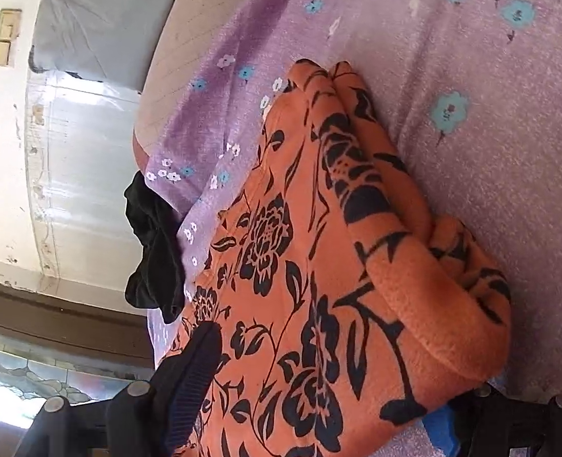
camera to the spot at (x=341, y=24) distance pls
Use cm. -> Close to 23.6 cm.
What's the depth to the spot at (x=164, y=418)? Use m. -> I'd say 0.068 m.
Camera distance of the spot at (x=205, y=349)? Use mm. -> That's 98 mm.
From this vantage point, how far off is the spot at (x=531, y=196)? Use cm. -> 7.9 cm.
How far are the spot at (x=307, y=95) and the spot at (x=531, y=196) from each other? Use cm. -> That's roughly 15.0 cm.
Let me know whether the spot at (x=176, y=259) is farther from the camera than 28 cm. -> Yes.
